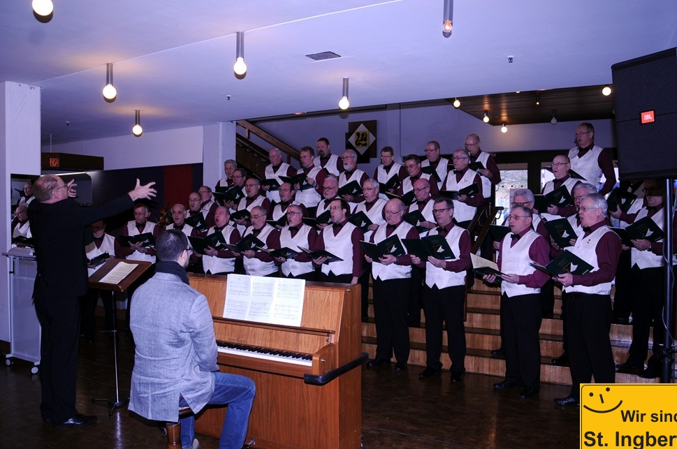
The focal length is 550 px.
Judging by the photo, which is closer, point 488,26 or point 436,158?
point 488,26

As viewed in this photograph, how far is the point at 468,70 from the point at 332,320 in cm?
347

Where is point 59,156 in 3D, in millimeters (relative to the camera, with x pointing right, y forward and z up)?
(-5458, 10773, 1340)

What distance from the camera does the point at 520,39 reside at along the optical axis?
486cm

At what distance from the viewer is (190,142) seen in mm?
10011

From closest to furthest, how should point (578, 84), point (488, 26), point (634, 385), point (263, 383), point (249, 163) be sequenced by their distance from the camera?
1. point (634, 385)
2. point (263, 383)
3. point (488, 26)
4. point (578, 84)
5. point (249, 163)

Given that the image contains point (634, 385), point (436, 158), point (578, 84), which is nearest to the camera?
point (634, 385)

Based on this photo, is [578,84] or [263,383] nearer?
[263,383]

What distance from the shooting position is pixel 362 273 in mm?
6216

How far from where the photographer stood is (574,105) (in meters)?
9.44

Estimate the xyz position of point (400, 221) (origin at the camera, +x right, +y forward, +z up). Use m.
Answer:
(0.68, 6.09, 0.04)

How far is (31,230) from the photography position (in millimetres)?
4395

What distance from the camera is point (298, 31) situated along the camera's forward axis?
4.82 metres

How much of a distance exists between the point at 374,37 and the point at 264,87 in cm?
226

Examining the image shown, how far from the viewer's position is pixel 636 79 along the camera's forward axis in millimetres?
3093

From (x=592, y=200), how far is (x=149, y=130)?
323 inches

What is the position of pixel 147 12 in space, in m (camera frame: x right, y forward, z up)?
(-1.52, 4.39, 1.69)

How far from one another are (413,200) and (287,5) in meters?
3.70

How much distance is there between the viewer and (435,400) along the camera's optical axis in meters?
4.96

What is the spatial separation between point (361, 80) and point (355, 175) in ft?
6.34

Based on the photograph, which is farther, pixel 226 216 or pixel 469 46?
pixel 226 216

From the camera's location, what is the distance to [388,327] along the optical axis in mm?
6049

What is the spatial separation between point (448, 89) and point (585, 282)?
3003mm
